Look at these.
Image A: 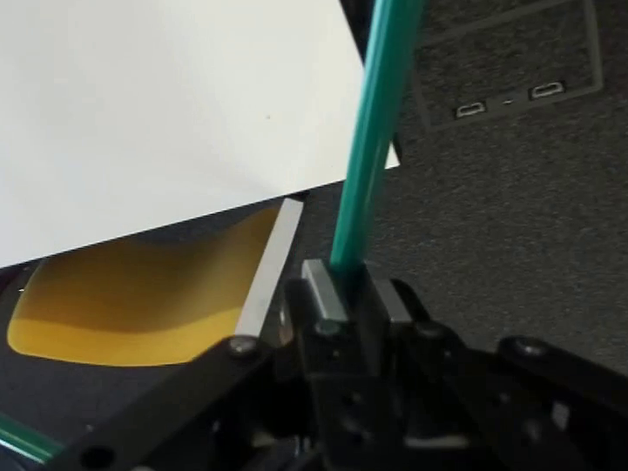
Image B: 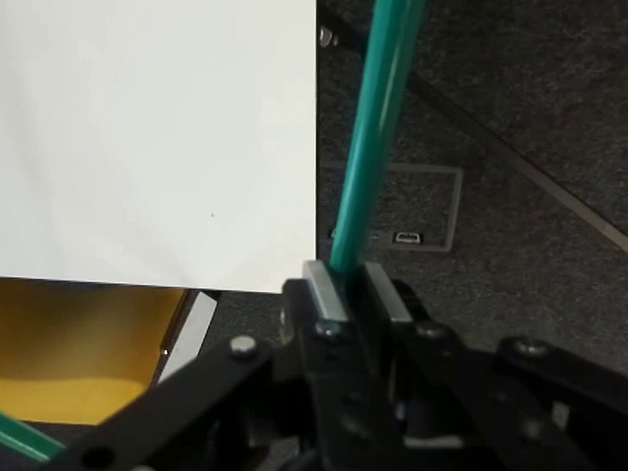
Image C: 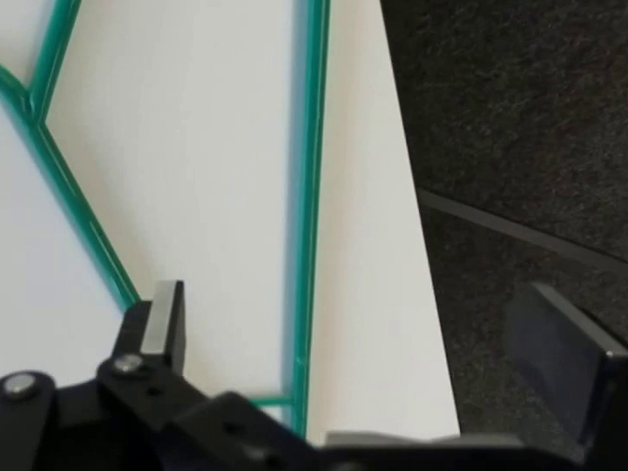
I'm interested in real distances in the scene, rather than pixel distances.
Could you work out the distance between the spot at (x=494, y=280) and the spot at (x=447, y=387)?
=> About 0.95 m.
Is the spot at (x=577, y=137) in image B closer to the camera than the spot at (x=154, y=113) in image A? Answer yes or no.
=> No.
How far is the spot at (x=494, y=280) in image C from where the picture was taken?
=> About 1.24 m.
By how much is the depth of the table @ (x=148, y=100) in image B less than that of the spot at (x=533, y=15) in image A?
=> 0.68 m.
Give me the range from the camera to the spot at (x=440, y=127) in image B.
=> About 1.31 m.
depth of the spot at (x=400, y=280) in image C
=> About 0.30 m.
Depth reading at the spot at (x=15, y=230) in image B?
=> About 0.64 m.
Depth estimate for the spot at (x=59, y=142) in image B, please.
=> About 0.58 m.
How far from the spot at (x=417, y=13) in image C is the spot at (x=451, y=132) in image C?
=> About 0.22 m.
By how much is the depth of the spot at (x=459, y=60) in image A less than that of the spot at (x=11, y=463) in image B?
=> 0.70 m.
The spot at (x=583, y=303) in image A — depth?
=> About 1.65 m.
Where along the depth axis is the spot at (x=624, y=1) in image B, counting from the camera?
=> About 1.18 m.
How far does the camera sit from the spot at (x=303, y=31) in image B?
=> About 0.51 m.
